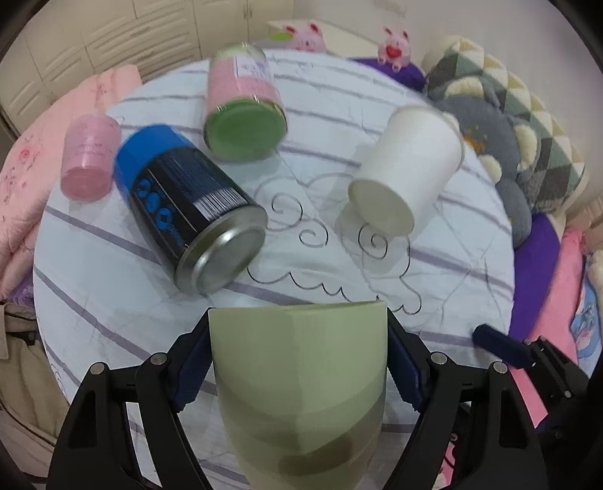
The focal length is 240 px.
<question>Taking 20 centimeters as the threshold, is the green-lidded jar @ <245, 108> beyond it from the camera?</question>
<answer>no</answer>
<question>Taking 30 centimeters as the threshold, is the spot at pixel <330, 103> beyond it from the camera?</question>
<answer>no</answer>
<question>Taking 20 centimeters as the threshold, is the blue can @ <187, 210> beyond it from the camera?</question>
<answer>no</answer>
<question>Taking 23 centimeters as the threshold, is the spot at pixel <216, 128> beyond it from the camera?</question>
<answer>no</answer>
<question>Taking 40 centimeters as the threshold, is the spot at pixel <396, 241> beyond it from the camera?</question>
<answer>no</answer>
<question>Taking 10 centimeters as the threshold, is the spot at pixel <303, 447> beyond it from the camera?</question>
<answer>no</answer>
